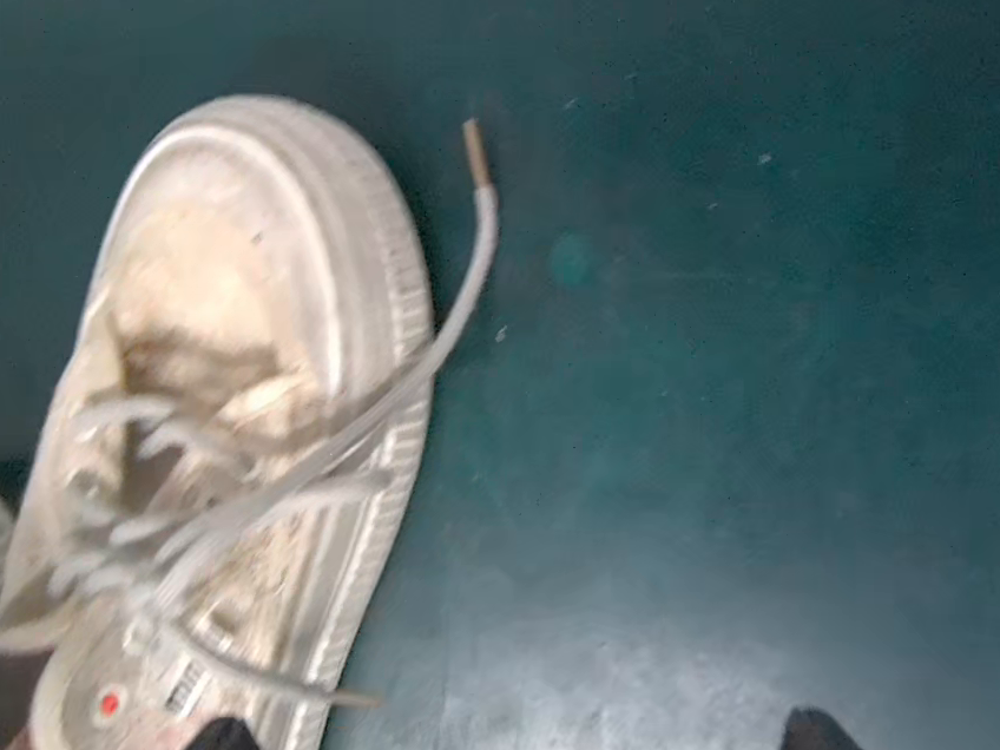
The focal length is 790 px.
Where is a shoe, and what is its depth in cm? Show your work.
Position in the image: (231, 440)
Edge pixels: (39, 444), (392, 538)
Size in the image = √((392 - 39)² + (538 - 444)²) = 365 px
True size ≈ 10.5 cm
Distance = focal length × true size / size in the image = 790 × 10.5 / 365 = 22.7 cm
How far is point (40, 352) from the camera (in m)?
0.29
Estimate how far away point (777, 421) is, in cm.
21.7
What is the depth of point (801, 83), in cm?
21.7
